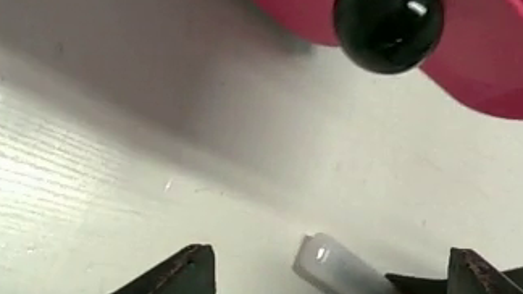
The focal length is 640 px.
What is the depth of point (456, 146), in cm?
46.5
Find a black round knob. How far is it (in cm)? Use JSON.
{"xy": [389, 15], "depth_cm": 16.4}
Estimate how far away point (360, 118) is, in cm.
39.2
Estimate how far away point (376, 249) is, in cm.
40.0
